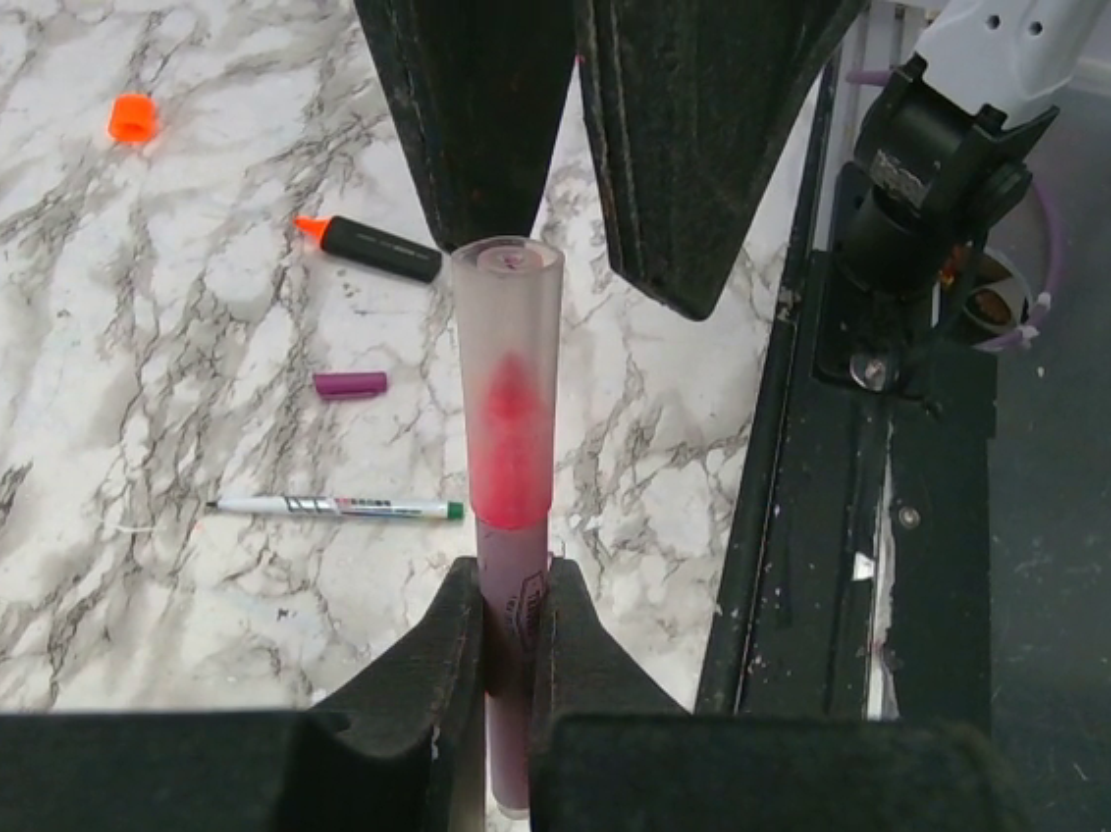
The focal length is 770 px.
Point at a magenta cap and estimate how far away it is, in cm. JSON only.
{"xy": [350, 387], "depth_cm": 44.3}
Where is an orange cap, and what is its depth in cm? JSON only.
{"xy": [130, 118], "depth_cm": 52.7}
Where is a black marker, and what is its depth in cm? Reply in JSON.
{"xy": [371, 242], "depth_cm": 48.6}
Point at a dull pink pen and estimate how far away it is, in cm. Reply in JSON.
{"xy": [509, 560], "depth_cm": 11.6}
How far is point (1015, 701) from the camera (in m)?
0.390
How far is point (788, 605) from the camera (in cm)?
40.8
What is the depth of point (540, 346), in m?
0.096
